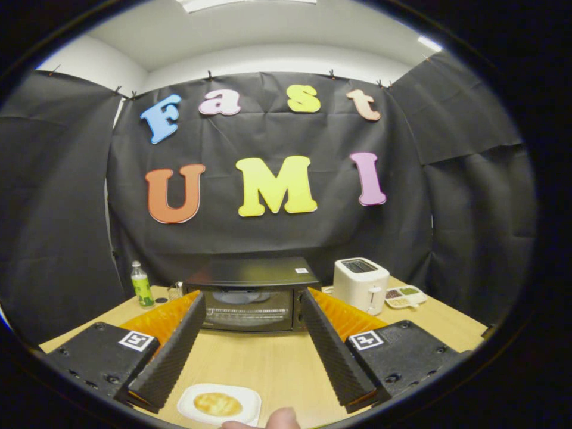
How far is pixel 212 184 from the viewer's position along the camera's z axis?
2.720 ft

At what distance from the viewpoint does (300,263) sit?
1.876 feet

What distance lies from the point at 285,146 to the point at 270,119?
19.8 centimetres

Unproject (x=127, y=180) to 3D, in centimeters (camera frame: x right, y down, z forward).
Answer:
(-79.4, -21.7, 73.6)

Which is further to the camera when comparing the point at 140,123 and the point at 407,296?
the point at 140,123

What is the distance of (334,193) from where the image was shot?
881 mm

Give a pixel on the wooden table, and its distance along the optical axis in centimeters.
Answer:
(261, 363), 30.2 centimeters

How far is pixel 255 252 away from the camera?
31.15 inches

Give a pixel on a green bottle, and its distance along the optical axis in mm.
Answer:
[142, 285], 473 mm

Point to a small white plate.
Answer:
[190, 411]

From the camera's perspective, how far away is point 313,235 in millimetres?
839

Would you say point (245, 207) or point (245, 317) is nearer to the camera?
point (245, 317)

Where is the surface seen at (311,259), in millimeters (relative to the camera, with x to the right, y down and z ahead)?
(117, 222, 827)

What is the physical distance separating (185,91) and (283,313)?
136.9 centimetres

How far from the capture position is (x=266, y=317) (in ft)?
1.353

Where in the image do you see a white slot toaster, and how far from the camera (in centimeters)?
(360,284), 45.2 centimeters

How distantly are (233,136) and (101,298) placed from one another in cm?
116.8

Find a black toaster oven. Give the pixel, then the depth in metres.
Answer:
(249, 295), 0.385 metres

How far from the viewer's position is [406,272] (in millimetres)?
889

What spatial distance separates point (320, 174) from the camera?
2.942 ft

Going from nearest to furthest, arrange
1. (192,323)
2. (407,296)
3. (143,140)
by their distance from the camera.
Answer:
(192,323) → (407,296) → (143,140)

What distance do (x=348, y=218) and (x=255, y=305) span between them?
614 millimetres
